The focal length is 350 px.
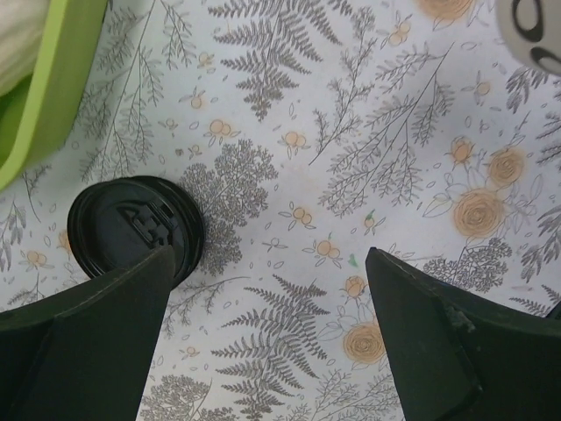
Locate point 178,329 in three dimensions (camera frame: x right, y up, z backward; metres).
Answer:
(-0.087, -0.106, -0.314)

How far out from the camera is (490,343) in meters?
0.07

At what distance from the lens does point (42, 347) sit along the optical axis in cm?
6.6

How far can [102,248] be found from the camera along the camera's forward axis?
0.26 meters

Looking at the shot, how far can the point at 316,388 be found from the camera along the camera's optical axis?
1.055 ft

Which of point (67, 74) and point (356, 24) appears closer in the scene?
point (67, 74)

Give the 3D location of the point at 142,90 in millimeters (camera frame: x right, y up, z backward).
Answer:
(-104, 97, -270)

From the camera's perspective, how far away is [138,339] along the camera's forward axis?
0.364ft

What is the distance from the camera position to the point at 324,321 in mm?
306

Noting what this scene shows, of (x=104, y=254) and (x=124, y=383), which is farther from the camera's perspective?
(x=104, y=254)

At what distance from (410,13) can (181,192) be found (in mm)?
215

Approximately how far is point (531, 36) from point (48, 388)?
0.34 metres

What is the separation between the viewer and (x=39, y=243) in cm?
30.1

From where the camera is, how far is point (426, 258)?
0.29 metres

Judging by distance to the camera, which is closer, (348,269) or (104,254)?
(104,254)

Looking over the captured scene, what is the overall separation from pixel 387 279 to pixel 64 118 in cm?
24.4

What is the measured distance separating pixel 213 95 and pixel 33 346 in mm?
236

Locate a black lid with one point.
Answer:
(131,224)
